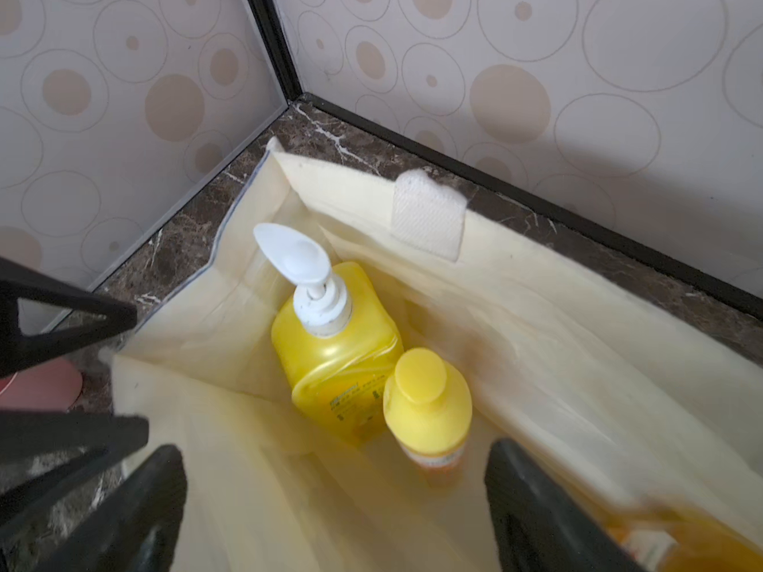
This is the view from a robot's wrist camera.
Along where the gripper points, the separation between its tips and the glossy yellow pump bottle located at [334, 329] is 13 cm.
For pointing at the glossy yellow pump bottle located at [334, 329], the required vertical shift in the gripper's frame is down.
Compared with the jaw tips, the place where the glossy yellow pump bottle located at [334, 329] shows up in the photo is higher.
